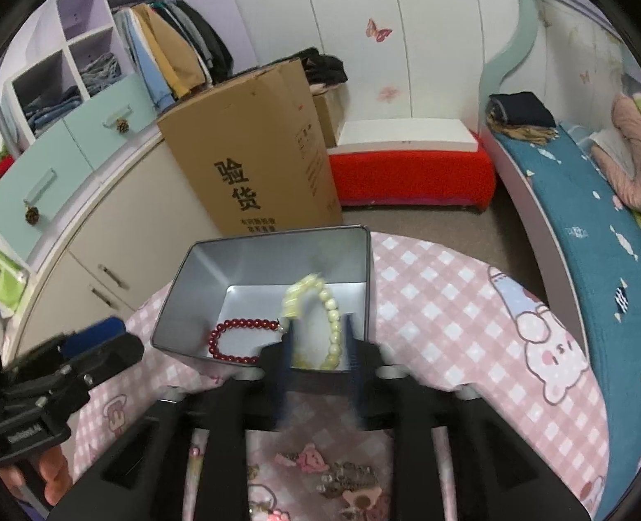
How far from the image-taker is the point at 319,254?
0.614 ft

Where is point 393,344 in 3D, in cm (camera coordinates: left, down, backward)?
(-5.4, 6.2, -17.5)

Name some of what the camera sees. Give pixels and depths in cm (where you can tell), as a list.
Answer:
- pale yellow bead bracelet (332,316)
- round pink-checked table (445,304): 18.2 cm
- open metal tin (280,255): 19.4 cm
- dark red bead bracelet (235,324)

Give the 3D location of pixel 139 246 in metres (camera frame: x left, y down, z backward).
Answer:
(0.588, -0.050, -0.676)

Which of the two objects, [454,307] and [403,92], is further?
[403,92]

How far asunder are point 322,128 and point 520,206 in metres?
0.876

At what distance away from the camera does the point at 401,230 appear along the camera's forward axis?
119.7 centimetres

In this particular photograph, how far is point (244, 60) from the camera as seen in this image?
975mm

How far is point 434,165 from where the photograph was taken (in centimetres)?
98.3

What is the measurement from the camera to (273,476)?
0.128 metres

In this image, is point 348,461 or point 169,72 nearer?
point 348,461

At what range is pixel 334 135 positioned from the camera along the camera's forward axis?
104.2 cm

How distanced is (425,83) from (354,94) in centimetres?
38.0

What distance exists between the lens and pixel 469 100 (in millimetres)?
967

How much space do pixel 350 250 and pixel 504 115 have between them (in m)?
1.139

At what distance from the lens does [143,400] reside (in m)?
0.181

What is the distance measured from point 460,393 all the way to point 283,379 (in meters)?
0.061

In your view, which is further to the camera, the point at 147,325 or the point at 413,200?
the point at 413,200
